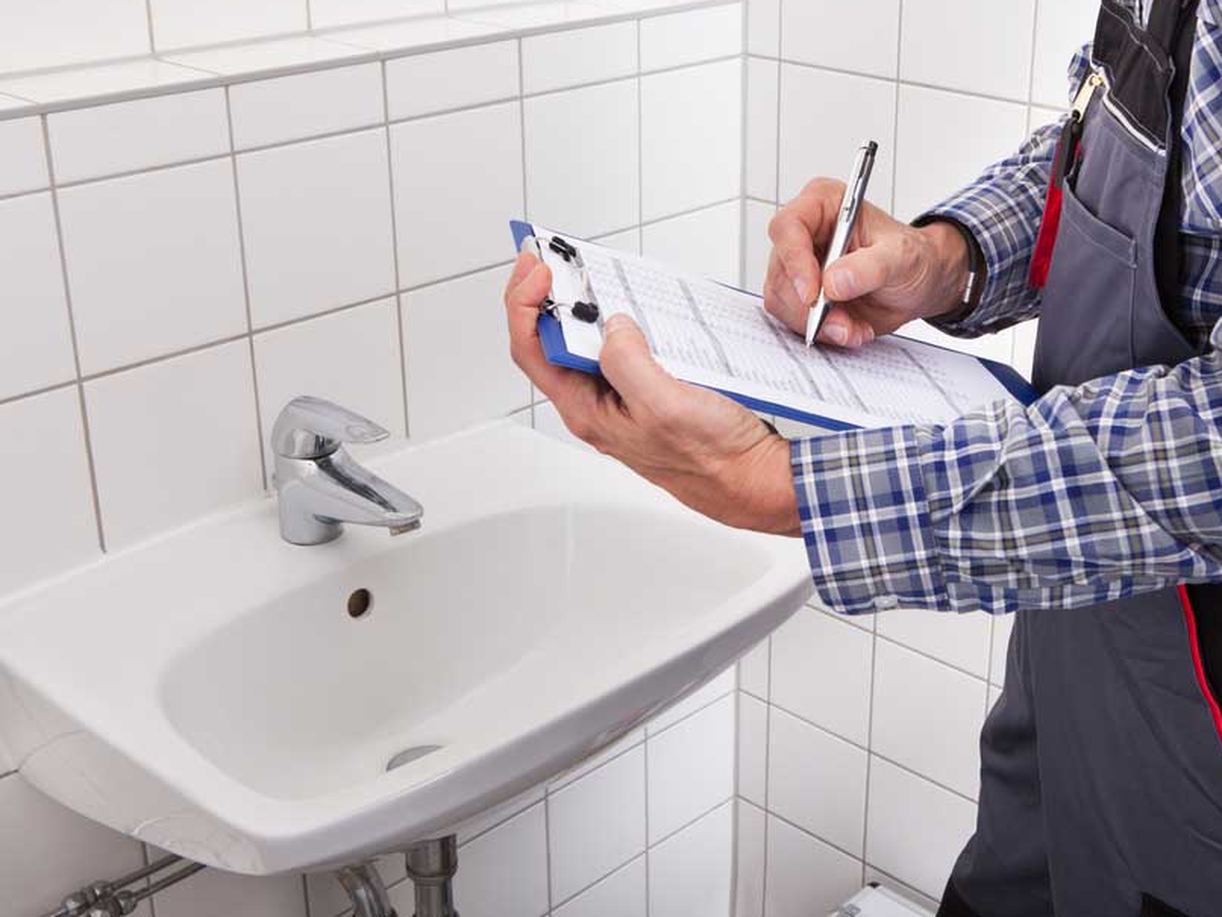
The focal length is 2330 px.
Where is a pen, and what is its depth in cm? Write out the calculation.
Pixel: (842, 231)
Endpoints: (807, 344), (871, 143)
Apparent size = sqrt((871 - 807)**2 + (344 - 143)**2) = 211 px
Actual size ~ 12.4 cm
Distance from the camera = focal length * actual size / apparent size = 2330 * 12.4 / 211 = 136.9 cm
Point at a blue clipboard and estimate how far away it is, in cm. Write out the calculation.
Pixel: (761, 406)
Endpoints: (538, 325), (1030, 402)
Apparent size = sqrt((1030 - 538)**2 + (402 - 325)**2) = 498 px
Actual size ~ 26.0 cm
Distance from the camera = focal length * actual size / apparent size = 2330 * 26.0 / 498 = 121.6 cm
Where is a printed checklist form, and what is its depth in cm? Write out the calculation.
Pixel: (754, 346)
Endpoints: (517, 246), (1027, 400)
Apparent size = sqrt((1027 - 517)**2 + (400 - 246)**2) = 533 px
Actual size ~ 29.7 cm
Distance from the camera = focal length * actual size / apparent size = 2330 * 29.7 / 533 = 129.8 cm
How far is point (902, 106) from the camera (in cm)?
190.0
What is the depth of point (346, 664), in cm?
169.9
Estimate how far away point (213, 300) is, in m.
1.62
